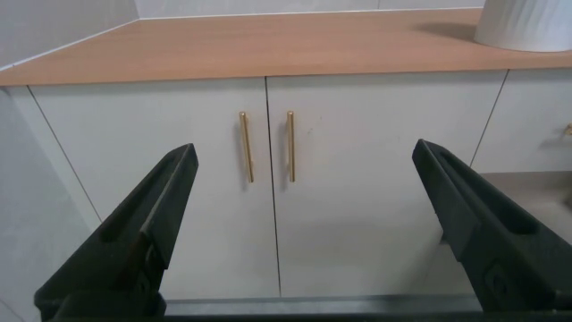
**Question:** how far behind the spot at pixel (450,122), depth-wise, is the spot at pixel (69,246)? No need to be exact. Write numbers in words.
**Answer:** Nine centimetres.

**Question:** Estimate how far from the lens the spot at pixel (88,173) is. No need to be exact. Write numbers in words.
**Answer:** Fifty-five centimetres.

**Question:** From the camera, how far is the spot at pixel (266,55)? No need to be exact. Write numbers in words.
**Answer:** Forty-eight centimetres.

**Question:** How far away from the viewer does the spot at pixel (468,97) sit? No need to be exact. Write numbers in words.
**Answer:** Forty-seven centimetres.

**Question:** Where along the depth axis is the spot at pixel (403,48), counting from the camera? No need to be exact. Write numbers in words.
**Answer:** Fifty centimetres.

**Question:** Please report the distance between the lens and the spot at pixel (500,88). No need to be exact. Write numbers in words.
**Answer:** Forty-seven centimetres.

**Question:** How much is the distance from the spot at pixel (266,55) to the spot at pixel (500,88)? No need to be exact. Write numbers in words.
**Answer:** Thirty-eight centimetres.

